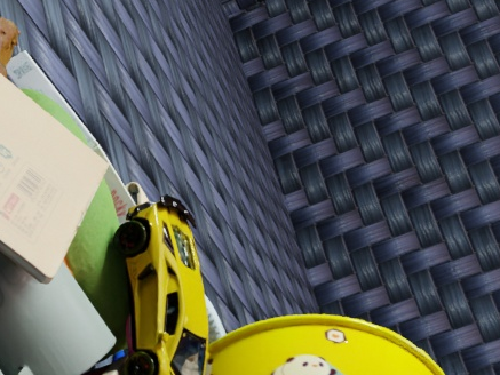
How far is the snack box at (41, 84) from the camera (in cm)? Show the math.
Endpoints: (12, 56), (132, 207)
Physical size ≈ 15.5 cm
Size in the image = √((132 - 12)² + (207 - 56)²) = 193 px
Focal length ≈ 1050 px
Depth = focal length · physical size / size in the image = 1050 · 15.5 / 193 = 84.3 cm
